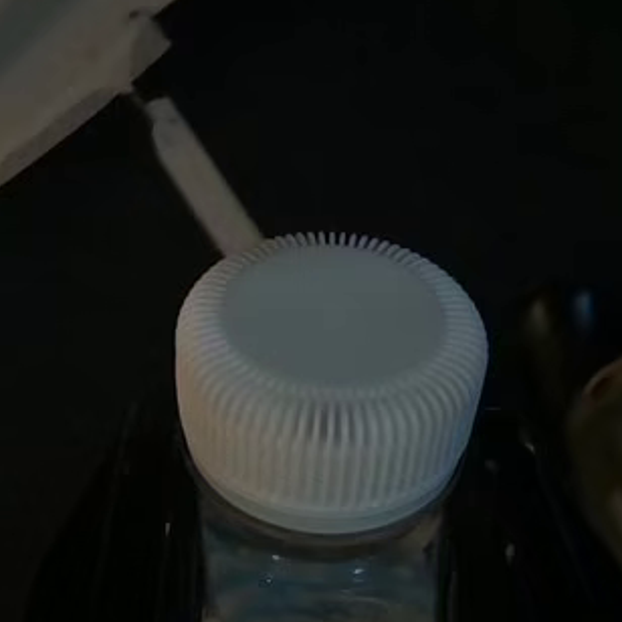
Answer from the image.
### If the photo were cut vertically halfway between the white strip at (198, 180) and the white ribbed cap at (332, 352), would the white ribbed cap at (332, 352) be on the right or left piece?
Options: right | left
right

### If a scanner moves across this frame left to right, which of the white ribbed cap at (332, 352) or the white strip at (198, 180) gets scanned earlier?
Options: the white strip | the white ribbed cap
the white strip

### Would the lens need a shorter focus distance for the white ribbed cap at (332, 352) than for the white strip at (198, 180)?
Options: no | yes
yes

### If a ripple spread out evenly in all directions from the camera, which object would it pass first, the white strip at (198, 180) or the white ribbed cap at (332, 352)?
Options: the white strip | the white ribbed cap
the white ribbed cap

